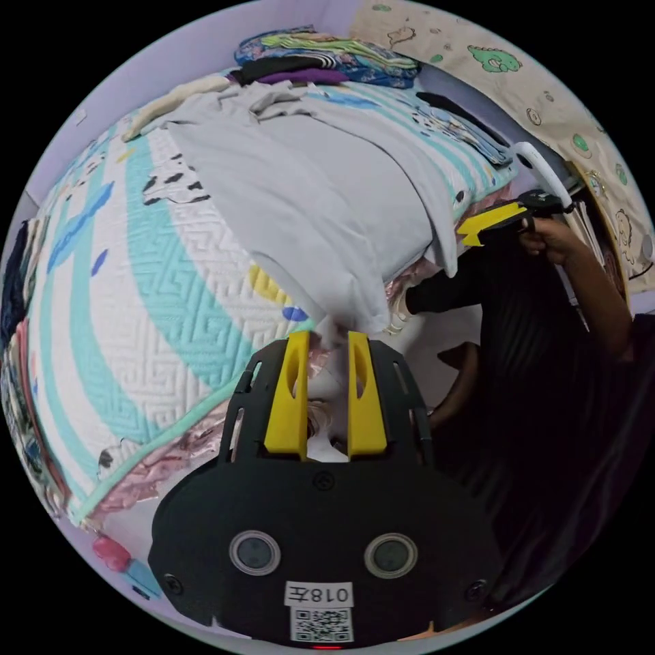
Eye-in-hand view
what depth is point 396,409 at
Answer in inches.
2.9 in.
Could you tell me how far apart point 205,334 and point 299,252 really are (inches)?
5.0 in.
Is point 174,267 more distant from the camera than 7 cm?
Yep.
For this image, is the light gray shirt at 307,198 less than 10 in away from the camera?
Yep.
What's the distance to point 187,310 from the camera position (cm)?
15.4 cm.
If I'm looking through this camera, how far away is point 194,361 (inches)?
6.4 in.
